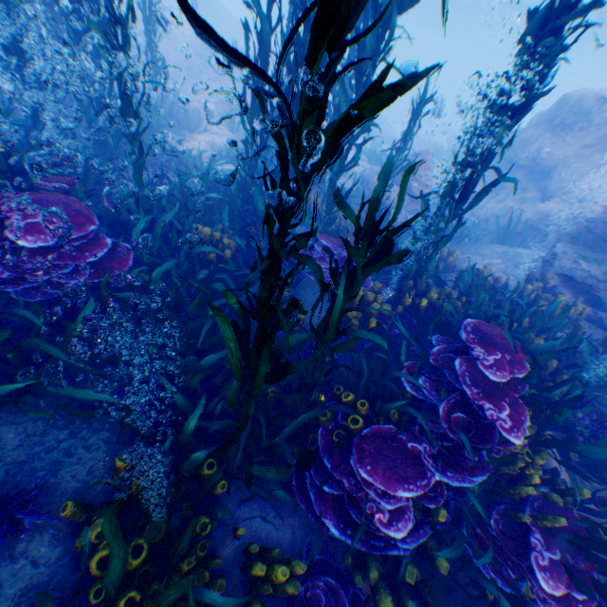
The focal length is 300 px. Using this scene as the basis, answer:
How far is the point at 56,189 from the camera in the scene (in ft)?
15.5

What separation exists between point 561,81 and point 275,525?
3514 inches

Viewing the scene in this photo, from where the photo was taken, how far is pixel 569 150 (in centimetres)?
1158

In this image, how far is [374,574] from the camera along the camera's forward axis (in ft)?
10.0

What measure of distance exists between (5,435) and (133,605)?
6.04ft

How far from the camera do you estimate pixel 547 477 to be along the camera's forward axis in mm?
3775

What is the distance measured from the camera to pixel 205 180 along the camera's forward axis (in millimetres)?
6316

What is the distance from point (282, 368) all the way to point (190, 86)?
2062 cm

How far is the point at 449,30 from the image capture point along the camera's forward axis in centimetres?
4741

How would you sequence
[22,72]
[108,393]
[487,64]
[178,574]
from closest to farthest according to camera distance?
[178,574] → [108,393] → [22,72] → [487,64]

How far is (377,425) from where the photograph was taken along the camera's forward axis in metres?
3.48

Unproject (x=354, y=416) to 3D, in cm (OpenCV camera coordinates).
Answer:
(58, 130, 347)

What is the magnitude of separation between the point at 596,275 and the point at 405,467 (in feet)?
22.9

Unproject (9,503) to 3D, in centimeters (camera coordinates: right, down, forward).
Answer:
(-242, 165, 250)

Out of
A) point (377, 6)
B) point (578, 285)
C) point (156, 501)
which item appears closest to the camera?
point (156, 501)

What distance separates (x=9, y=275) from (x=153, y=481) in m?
2.80

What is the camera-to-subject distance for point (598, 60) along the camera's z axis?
39125 mm

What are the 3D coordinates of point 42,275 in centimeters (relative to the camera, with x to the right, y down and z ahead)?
(-300, -32, 348)

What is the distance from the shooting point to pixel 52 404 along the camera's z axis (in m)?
3.06

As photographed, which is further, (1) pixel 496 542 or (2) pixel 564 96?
(2) pixel 564 96

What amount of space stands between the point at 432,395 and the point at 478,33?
6161cm

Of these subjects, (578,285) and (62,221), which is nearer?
(62,221)

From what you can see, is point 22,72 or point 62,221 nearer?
point 62,221
